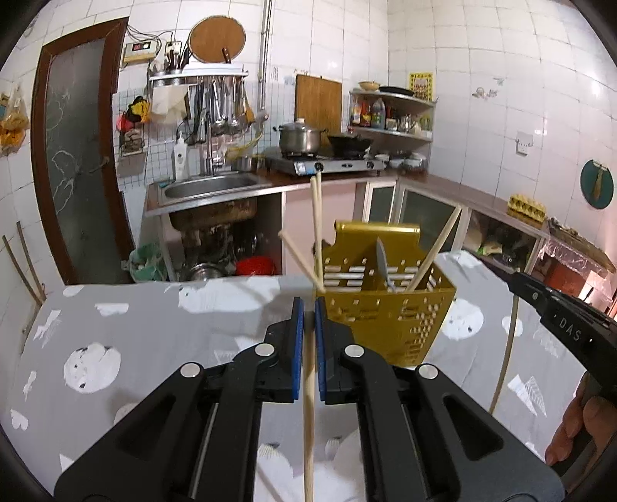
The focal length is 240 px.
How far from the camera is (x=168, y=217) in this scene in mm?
1003

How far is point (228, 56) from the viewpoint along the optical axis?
1047 mm

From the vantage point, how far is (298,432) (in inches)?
7.53

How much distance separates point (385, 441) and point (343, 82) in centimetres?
211.3

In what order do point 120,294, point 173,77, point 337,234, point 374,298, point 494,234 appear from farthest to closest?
point 494,234
point 173,77
point 120,294
point 337,234
point 374,298

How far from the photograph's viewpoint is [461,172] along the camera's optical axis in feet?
5.274

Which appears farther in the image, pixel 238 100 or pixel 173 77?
pixel 238 100

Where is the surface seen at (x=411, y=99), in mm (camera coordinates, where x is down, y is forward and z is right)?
(-1168, 1515, 822)

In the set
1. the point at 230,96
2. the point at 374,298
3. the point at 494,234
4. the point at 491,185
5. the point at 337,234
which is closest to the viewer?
the point at 374,298

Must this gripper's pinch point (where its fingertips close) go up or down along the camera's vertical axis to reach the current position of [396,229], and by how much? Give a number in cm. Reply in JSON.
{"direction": "up", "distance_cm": 5.3}

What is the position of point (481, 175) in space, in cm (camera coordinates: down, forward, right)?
(-55.4, 146.5, 137.2)

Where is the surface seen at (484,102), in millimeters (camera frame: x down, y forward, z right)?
(-1110, 1214, 1370)

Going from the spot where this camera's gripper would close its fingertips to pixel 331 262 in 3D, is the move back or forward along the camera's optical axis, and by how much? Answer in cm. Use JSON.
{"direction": "forward", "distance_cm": 14.9}

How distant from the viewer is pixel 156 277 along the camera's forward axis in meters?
0.996

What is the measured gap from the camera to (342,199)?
1391 millimetres

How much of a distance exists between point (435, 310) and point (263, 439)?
22.7 centimetres

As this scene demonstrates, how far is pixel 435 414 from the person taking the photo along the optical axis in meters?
0.042

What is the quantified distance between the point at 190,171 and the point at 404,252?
136.5 cm

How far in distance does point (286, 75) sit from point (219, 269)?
4.424ft

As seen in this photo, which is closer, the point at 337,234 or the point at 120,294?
the point at 337,234

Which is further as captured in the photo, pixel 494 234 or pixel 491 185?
pixel 491 185

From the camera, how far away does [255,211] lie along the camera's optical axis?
1138 millimetres

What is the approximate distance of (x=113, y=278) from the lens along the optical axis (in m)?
1.187

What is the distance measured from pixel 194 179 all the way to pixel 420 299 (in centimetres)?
126.1

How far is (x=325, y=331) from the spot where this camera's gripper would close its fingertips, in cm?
4.1

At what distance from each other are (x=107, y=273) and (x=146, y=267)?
0.550m

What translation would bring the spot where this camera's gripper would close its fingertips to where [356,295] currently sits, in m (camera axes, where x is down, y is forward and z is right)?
(0.011, 0.080, 0.044)
